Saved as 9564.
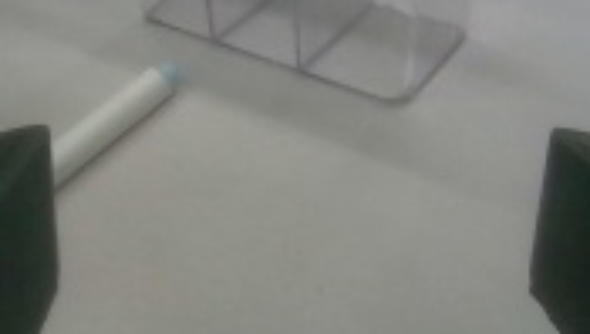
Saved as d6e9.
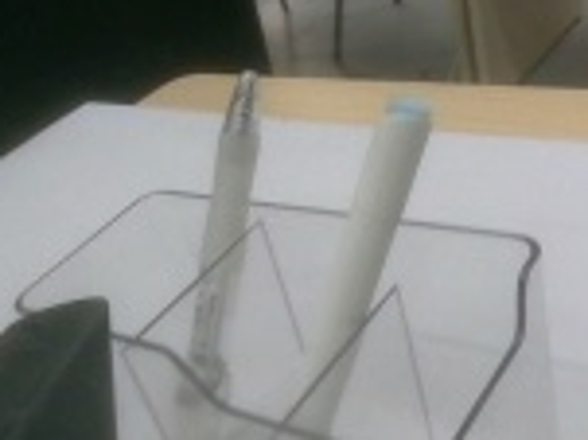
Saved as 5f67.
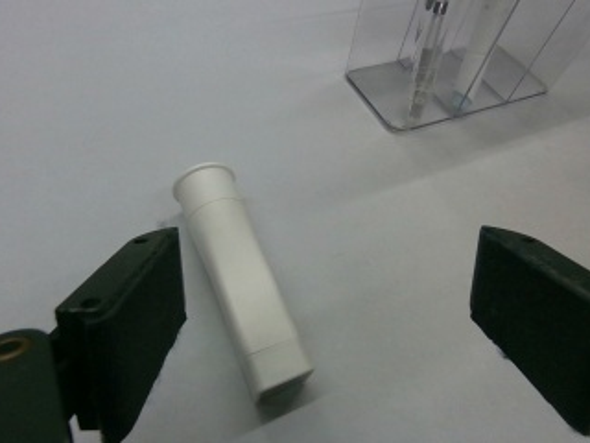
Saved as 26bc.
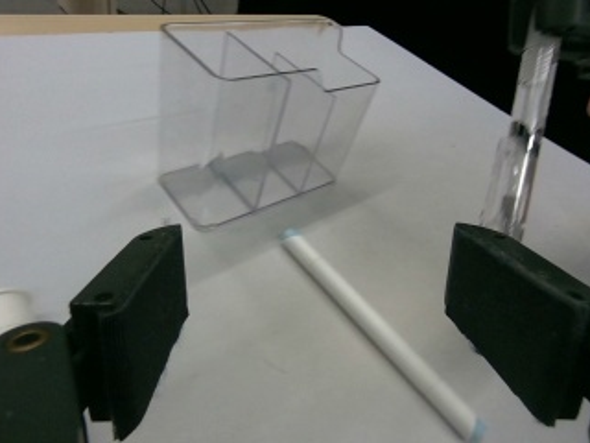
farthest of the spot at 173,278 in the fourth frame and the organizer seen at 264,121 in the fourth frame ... The organizer seen at 264,121 in the fourth frame
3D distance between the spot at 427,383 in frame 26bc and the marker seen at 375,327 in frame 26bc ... 37 millimeters
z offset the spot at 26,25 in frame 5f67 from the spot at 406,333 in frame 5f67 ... 89 millimeters
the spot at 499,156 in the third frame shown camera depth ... 220 millimeters
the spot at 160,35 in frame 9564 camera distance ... 306 millimeters
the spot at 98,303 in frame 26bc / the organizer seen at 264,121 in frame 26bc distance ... 161 millimeters
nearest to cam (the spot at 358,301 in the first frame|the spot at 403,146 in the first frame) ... The spot at 358,301 in the first frame
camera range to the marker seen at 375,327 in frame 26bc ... 220 millimeters
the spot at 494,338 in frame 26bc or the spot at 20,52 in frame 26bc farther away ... The spot at 20,52 in frame 26bc
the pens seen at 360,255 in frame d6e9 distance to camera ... 213 millimeters
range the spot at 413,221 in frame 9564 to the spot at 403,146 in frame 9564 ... 33 millimeters
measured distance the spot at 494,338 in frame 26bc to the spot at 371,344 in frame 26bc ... 144 millimeters
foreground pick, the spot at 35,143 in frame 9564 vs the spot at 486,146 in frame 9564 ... The spot at 35,143 in frame 9564
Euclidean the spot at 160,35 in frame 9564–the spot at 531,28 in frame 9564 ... 151 millimeters
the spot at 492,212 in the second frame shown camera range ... 397 millimeters
